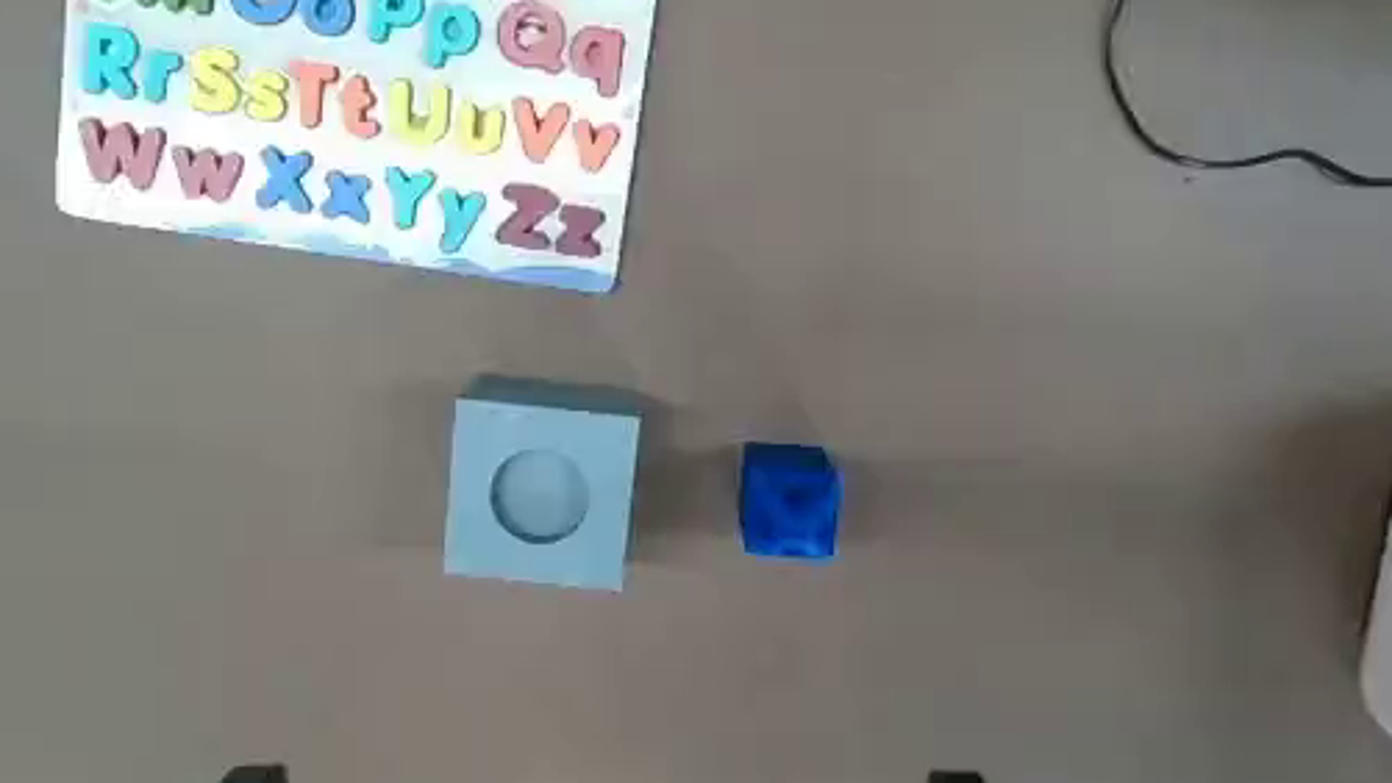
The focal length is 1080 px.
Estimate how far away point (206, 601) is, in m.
0.622
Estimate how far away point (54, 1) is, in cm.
55.1
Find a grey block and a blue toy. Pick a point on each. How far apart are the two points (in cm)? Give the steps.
Grey block: at (543, 492), depth ~ 54.2 cm
Blue toy: at (787, 506), depth ~ 54.0 cm
Gap in the image plane ~ 12.2 cm
Depth gap = 54.2 - 54.0 = 0.2 cm
Total distance = sqrt(gap in the image plane**2 + depth gap**2) = sqrt(12.2**2 + 0.2**2) = 12.2 cm
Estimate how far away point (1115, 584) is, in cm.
63.4
